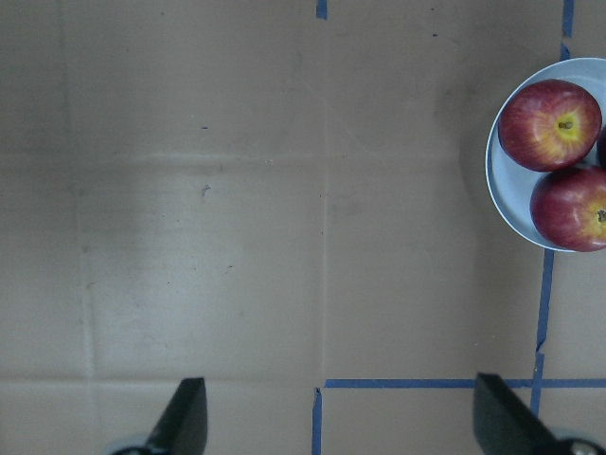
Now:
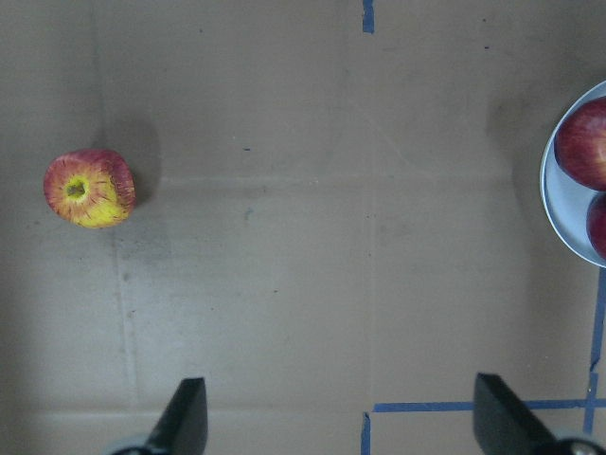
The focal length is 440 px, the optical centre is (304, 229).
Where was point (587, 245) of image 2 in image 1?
[531, 226]
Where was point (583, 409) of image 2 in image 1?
[530, 389]
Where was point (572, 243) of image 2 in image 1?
[516, 224]
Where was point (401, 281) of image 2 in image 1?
[353, 259]
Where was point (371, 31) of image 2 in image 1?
[324, 17]
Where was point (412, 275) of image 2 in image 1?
[363, 253]
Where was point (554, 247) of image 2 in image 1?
[500, 229]
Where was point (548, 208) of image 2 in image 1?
[493, 190]
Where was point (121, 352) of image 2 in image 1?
[80, 323]
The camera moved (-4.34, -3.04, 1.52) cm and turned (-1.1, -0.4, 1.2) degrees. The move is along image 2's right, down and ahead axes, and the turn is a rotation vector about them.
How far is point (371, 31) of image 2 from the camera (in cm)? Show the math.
Match in image 1: (324, 17)
Lens distortion: small
With the camera's turn undone = (324, 17) rotated by (1.1, 0.4, -1.2) degrees = (323, 6)
Parallax in x = 323 - 371 = -48 px
Pixels from centre = 323 - 304 = 19 px
Depth = (focal length · move right - pixels from centre · move ahead) / parallax = (440 · (-4.34) - 19 · 1.52) / (-48) = (-1909.6 - 28.88) / (-48) = -1938.48 / (-48) = 40.4 cm
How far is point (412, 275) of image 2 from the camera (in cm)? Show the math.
Match in image 1: (363, 253)
Lens distortion: small
With the camera's turn undone = (363, 253) rotated by (1.1, 0.4, -1.2) degrees = (366, 243)
Parallax in x = 366 - 412 = -46 px
Pixels from centre = 366 - 304 = 62 px
Depth = (focal length · move right - pixels from centre · move ahead) / parallax = (440 · (-4.34) - 62 · 1.52) / (-46) = (-1909.6 - 94.24) / (-46) = -2003.84 / (-46) = 43.6 cm
